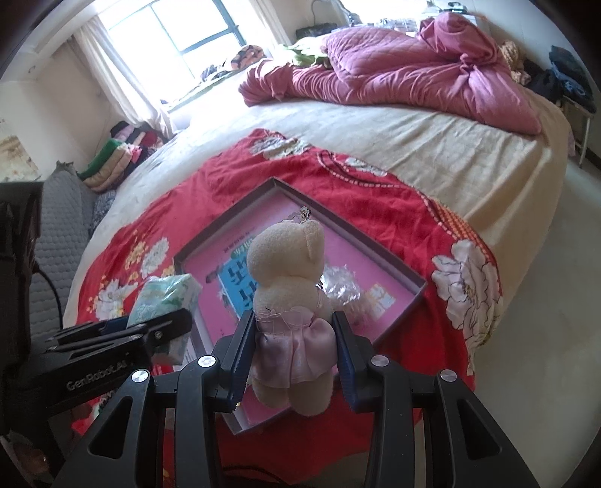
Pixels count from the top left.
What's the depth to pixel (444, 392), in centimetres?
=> 5
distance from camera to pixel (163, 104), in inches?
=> 84
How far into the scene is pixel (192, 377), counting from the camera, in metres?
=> 0.07
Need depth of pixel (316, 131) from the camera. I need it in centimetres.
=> 52
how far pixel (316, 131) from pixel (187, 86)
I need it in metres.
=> 3.11
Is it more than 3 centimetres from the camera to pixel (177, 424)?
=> Yes
